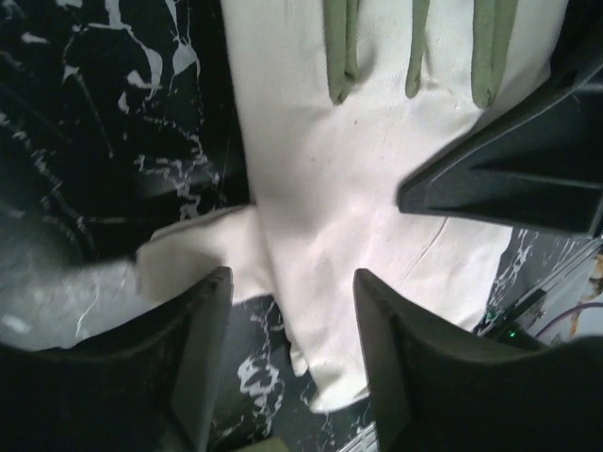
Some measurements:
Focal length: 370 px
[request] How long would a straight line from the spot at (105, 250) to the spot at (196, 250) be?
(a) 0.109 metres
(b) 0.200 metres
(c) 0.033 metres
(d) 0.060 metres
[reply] (c)
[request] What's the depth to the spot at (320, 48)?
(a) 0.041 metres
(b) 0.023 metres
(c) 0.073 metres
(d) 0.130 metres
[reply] (d)
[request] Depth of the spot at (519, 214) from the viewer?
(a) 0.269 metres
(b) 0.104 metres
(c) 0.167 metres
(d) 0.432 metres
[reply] (c)
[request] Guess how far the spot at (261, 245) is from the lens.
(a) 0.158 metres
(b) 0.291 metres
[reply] (a)
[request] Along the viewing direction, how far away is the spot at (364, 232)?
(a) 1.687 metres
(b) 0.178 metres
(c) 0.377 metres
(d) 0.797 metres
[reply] (b)
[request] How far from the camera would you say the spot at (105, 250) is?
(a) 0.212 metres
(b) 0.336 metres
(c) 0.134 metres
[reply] (c)
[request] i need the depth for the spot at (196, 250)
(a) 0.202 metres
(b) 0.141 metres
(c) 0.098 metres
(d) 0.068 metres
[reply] (b)
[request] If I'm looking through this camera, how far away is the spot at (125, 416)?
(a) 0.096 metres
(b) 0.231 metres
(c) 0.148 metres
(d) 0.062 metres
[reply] (d)
